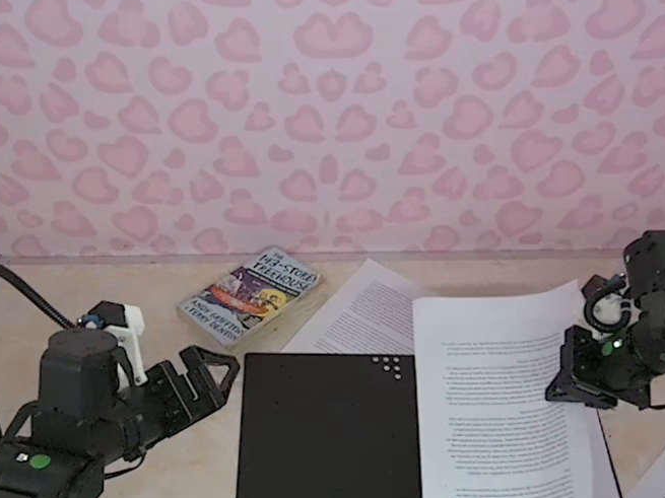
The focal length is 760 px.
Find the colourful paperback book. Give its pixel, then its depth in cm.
(255, 292), 115.9 cm
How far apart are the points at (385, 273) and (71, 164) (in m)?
0.510
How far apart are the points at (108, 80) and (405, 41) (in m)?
0.400
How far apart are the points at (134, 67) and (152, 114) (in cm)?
7.2
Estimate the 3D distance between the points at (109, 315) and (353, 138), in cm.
51.9
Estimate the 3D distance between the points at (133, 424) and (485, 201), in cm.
73.2
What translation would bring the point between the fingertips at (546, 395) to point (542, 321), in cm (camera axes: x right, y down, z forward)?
1.4, -8.6, 5.5
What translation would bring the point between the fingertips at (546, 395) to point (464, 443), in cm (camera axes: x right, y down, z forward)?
-9.5, 5.7, 0.1
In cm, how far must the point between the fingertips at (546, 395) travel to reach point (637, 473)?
21.4
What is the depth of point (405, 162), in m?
1.134
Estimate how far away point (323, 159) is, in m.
1.131
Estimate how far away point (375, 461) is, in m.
1.001
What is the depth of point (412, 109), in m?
1.069
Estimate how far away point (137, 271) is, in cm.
123.3
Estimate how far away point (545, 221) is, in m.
1.223
